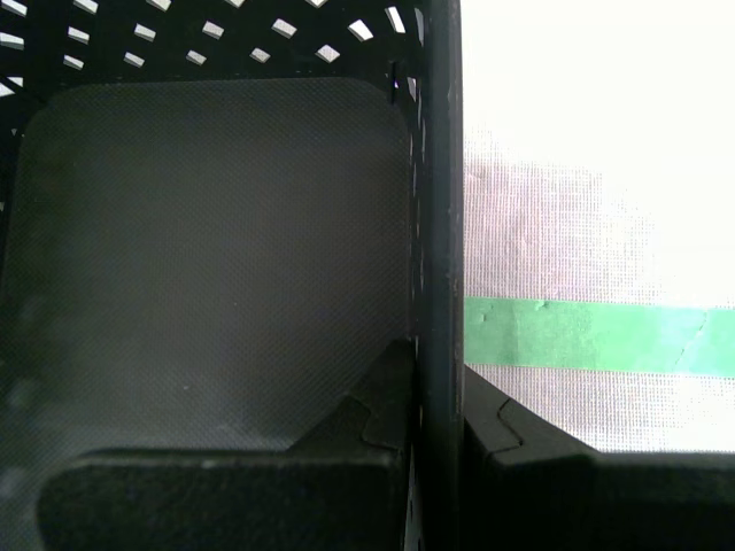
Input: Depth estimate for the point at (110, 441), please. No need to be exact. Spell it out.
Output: Five inches
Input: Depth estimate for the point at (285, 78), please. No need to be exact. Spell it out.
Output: Five inches
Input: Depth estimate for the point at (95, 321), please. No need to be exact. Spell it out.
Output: Five inches
